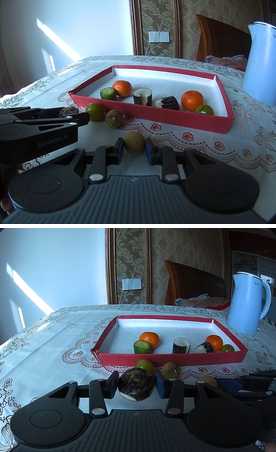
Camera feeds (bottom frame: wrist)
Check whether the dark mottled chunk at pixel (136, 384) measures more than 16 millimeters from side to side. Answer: yes
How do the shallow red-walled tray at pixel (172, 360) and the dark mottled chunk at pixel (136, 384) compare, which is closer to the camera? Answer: dark mottled chunk
